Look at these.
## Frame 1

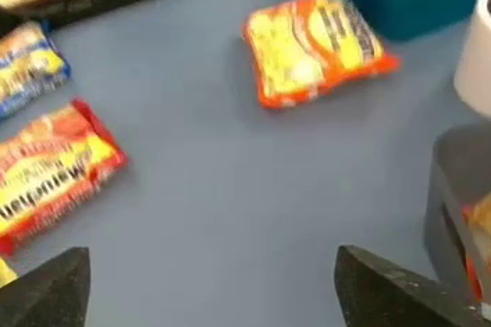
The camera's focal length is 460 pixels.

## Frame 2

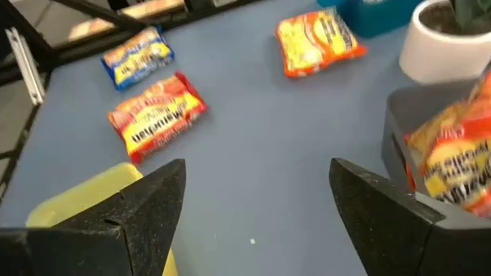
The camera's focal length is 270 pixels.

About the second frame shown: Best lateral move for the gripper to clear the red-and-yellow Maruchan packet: right.
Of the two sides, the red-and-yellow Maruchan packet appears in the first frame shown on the left.
